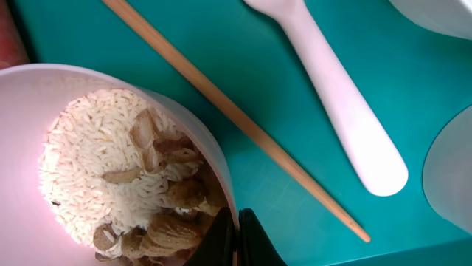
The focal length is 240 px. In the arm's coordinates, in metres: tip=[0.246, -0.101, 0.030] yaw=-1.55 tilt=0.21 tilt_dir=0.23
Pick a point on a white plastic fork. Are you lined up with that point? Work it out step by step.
White plastic fork: pixel (374, 156)
Where the gripper would land: (238, 177)
Error right in the picture ≈ 0.068 m
Error up in the picture ≈ 0.016 m
Picture right, in the arm's axes = (cos(yaw), sin(yaw)) = (cos(-1.55), sin(-1.55)) = (0.021, -1.000)
Picture up, in the arm's axes = (-sin(yaw), cos(yaw)) = (1.000, 0.021)
Move = error right × picture right + error up × picture up = 0.068 × (0.021, -1.000) + 0.016 × (1.000, 0.021) = (0.017, -0.068) m
Target = tip + move = (0.246, -0.101) + (0.017, -0.068) = (0.263, -0.169) m
Length of the move = √(0.017² + (-0.068)²) = 0.070 m
Lined up (within 0.02 m)? 0.070 ≥ 0.02, so no
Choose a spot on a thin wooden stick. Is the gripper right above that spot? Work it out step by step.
Thin wooden stick: pixel (289, 163)
Where the gripper would land: (238, 177)
Error right in the picture ≈ 0.027 m
Error up in the picture ≈ 0.009 m
Picture right, in the arm's axes = (cos(yaw), sin(yaw)) = (cos(-1.55), sin(-1.55)) = (0.021, -1.000)
Picture up, in the arm's axes = (-sin(yaw), cos(yaw)) = (1.000, 0.021)
Move = error right × picture right + error up × picture up = 0.027 × (0.021, -1.000) + 0.009 × (1.000, 0.021) = (0.010, -0.027) m
Target = tip + move = (0.246, -0.101) + (0.010, -0.027) = (0.256, -0.128) m
Length of the move = √(0.010² + (-0.027)²) = 0.029 m
Lined up (within 0.02 m)? 0.029 ≥ 0.02, so no
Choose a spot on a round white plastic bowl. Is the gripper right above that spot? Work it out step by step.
Round white plastic bowl: pixel (40, 86)
Where the gripper would land: (238, 177)
Error right in the picture ≈ -0.076 m
Error up in the picture ≈ 0.051 m
Picture right, in the arm's axes = (cos(yaw), sin(yaw)) = (cos(-1.55), sin(-1.55)) = (0.021, -1.000)
Picture up, in the arm's axes = (-sin(yaw), cos(yaw)) = (1.000, 0.021)
Move = error right × picture right + error up × picture up = -0.076 × (0.021, -1.000) + 0.051 × (1.000, 0.021) = (0.049, 0.077) m
Target = tip + move = (0.246, -0.101) + (0.049, 0.077) = (0.295, -0.024) m
Length of the move = √(0.049² + 0.077²) = 0.091 m
Lined up (within 0.02 m)? 0.091 ≥ 0.02, so no
